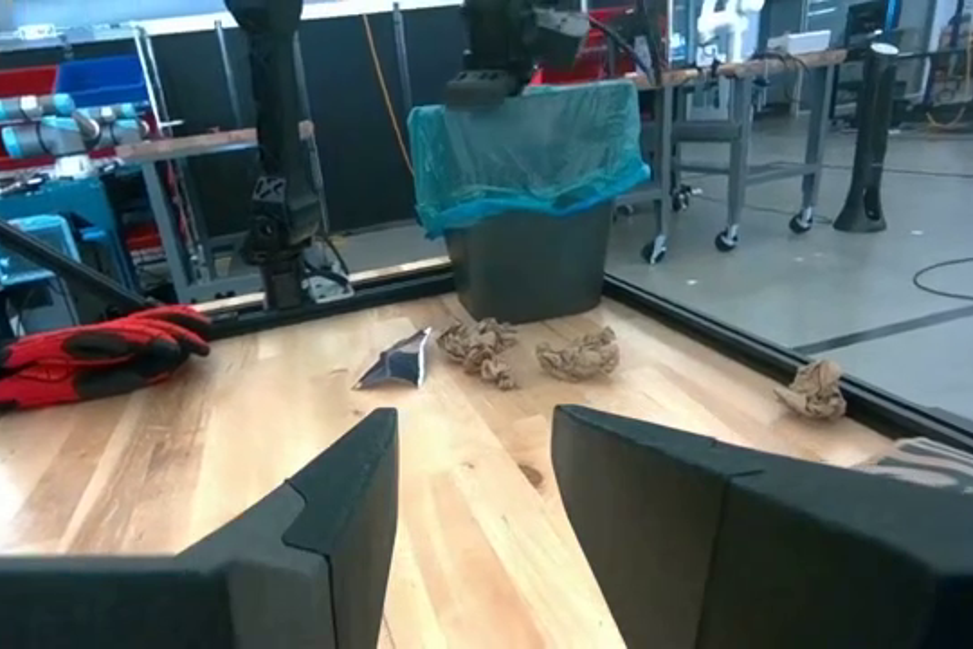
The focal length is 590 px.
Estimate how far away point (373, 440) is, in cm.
9.0
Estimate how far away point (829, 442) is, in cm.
38.2
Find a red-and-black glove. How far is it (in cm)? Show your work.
Pixel: (92, 347)
Opposite edges: (72, 327), (86, 398)
Size in the image = sqrt((86 - 72)^2 + (398 - 327)^2) = 72 px
Actual size ≈ 7.5 cm
Depth = focal length * actual size / size in the image = 590 * 7.5 / 72 = 61.5 cm
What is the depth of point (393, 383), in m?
0.550
